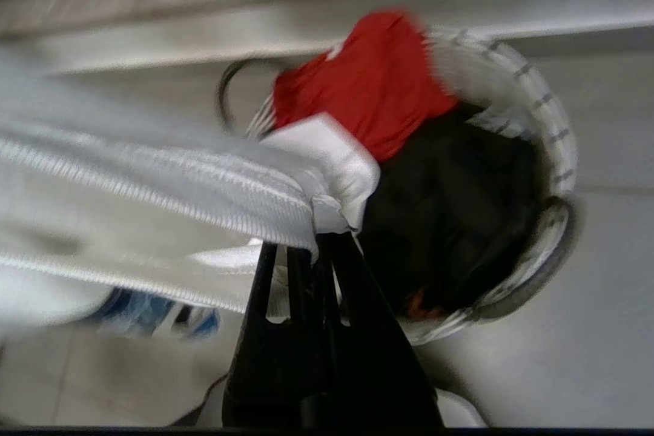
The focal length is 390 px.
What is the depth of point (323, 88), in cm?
44.5
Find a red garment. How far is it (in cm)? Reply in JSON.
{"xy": [375, 88], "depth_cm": 41.0}
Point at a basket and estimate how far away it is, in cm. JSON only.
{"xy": [483, 70], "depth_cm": 40.7}
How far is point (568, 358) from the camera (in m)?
0.518
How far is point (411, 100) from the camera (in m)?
0.405
